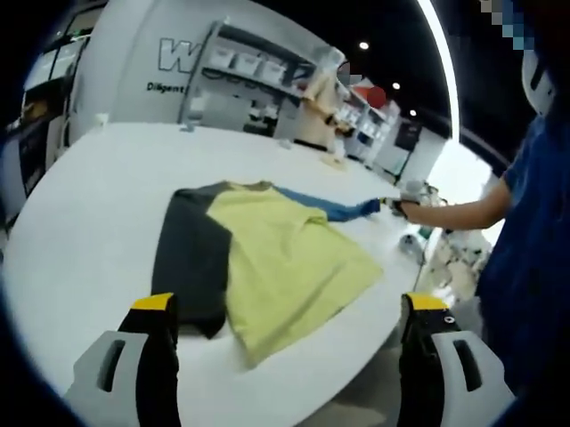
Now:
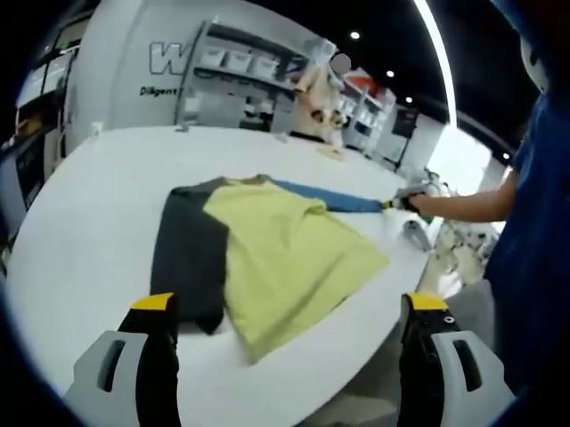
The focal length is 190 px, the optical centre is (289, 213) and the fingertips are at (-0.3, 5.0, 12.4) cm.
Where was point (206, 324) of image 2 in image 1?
[206, 328]
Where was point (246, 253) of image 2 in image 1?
[248, 259]
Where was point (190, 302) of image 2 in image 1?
[190, 304]
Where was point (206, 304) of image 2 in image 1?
[206, 308]
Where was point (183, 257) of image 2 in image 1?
[186, 260]
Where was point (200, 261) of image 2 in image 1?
[203, 264]
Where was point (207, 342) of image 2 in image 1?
[207, 346]
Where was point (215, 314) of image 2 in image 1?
[215, 319]
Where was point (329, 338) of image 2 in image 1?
[326, 345]
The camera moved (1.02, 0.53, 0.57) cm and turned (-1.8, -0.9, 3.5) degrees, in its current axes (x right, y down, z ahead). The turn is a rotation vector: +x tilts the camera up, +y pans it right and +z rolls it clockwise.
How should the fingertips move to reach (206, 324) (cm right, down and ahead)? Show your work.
In image 1: (206, 328)
Lens distortion: too large to triangulate
Depth ≈ 16.9 cm
Right of the camera ≈ -9.2 cm
Down from the camera ≈ 12.4 cm
From the fingertips = (right, down, depth) - fingertips = (-9.2, 12.4, 16.9) - (-0.3, 5.0, 12.4) = (-8.9, 7.4, 4.5) cm
If I closed now, would that point be between the fingertips? no
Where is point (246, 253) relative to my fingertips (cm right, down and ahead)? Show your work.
In image 1: (248, 259)
Lens distortion: small
Corrected for the turn = (248, 259) rotated by (1.8, 0.9, -3.5) degrees = (254, 255)
Disparity in x = 254 - 246 = 8 px, too small to triangulate
Depth ≈ 28.1 cm
Right of the camera ≈ -6.6 cm
Down from the camera ≈ 6.2 cm
From the fingertips = (right, down, depth) - fingertips = (-6.6, 6.2, 28.1) - (-0.3, 5.0, 12.4) = (-6.3, 1.2, 15.7) cm
If I closed now, would that point be between the fingertips? no
